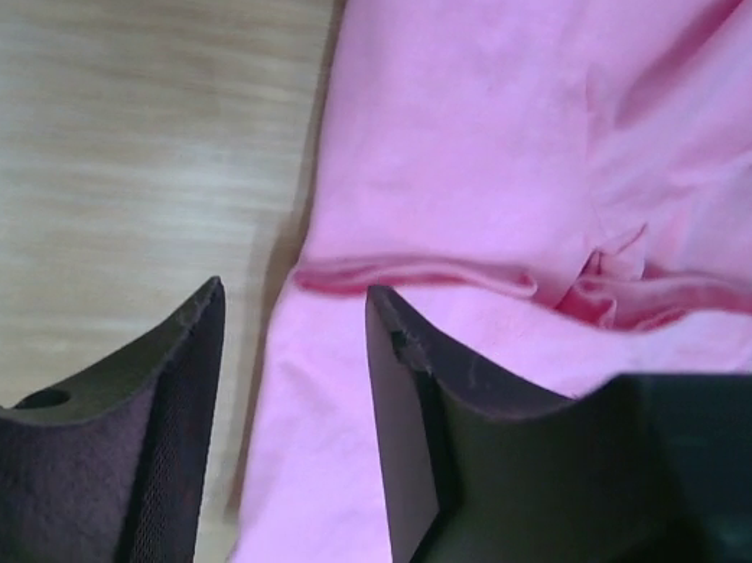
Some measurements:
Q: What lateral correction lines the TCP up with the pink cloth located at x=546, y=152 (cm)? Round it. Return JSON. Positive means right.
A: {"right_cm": 9}
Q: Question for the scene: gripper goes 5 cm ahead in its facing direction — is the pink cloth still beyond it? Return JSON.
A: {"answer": true}
